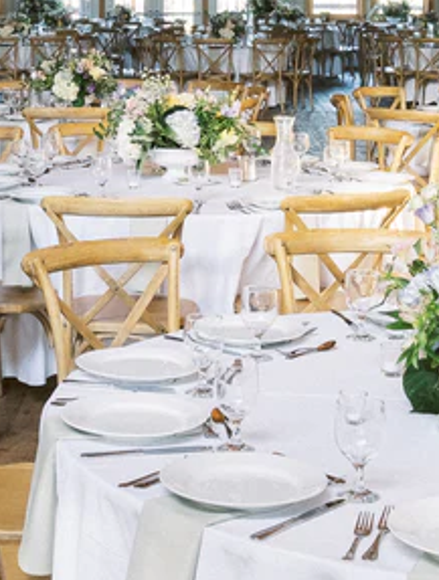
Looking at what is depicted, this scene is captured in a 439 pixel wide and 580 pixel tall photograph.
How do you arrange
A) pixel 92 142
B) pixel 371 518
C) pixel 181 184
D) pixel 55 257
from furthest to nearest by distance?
pixel 92 142 → pixel 181 184 → pixel 55 257 → pixel 371 518

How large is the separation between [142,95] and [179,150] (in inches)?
10.5

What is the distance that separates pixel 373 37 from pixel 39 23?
4521mm

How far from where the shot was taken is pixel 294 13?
63.0 feet

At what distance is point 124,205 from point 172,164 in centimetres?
140

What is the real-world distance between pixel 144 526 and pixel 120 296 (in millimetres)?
2489

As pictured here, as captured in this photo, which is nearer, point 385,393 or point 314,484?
point 314,484

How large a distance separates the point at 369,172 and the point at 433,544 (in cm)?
394

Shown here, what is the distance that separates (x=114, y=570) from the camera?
2295 mm

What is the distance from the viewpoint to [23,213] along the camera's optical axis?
5.21 meters

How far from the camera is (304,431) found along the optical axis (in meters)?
2.56

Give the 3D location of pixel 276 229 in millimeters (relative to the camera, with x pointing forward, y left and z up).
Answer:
(4948, -197, 213)

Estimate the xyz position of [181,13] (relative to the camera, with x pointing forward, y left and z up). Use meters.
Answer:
(24.02, 0.65, 4.76)

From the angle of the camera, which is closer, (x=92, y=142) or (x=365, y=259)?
(x=365, y=259)

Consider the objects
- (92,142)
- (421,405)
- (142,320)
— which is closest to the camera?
(421,405)

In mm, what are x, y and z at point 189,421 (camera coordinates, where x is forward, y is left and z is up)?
(2529, 55, -232)

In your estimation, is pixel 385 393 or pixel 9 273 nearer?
pixel 385 393

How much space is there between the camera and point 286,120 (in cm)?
580

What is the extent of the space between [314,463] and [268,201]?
282cm

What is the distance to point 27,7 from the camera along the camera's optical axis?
19.1 metres

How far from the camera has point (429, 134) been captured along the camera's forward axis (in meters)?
7.19

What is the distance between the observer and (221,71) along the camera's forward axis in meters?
16.2

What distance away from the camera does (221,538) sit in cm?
208
